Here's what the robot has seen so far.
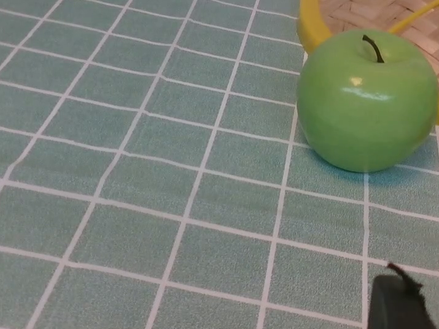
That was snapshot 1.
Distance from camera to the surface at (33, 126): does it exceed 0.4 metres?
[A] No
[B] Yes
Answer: A
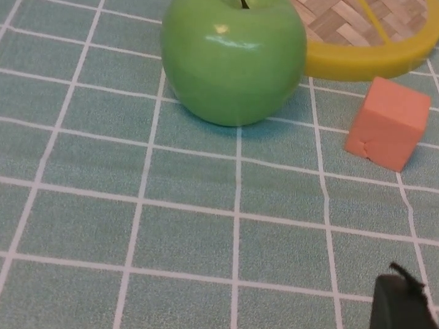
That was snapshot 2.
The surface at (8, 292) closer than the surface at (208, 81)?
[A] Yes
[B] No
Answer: A
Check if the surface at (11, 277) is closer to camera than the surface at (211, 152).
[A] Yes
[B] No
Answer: A
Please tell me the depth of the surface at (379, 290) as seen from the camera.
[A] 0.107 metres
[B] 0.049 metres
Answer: A
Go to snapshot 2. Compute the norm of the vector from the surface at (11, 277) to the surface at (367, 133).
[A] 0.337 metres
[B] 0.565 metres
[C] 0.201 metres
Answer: C
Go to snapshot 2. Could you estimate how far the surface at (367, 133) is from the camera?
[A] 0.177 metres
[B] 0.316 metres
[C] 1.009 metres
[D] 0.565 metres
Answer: B
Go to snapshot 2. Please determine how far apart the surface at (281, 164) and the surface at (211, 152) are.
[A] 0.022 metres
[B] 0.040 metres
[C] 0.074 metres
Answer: B
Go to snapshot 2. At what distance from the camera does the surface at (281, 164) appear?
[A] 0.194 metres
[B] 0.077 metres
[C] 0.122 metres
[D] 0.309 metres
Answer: D
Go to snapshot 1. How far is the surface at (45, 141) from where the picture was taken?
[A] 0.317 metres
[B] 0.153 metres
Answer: A
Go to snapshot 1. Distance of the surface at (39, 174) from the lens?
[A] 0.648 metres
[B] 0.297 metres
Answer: B
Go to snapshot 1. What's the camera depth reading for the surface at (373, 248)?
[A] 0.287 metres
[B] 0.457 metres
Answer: A
